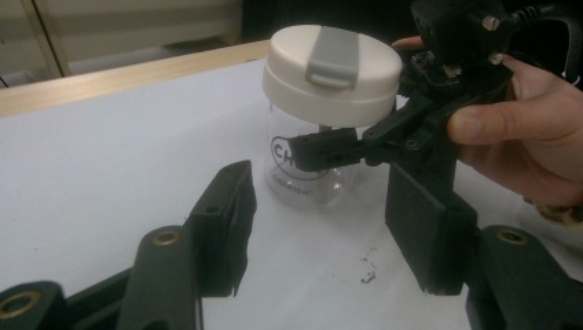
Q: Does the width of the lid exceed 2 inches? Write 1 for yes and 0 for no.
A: 1
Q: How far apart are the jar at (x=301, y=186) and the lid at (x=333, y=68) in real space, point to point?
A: 3.7 inches
